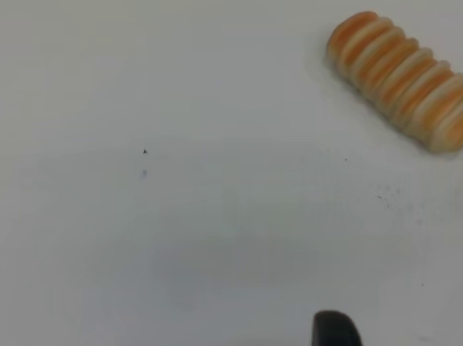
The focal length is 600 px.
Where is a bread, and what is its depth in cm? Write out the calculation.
Location: (429, 102)
Edge pixels: (383, 113), (430, 50)
Apparent size = sqrt((430 - 383)**2 + (113 - 50)**2) = 79 px
True size ~ 5.9 cm
Depth = focal length * true size / apparent size = 600 * 5.9 / 79 = 44.8 cm
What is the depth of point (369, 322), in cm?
39.3
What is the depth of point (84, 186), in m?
0.457
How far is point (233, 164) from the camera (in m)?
0.464
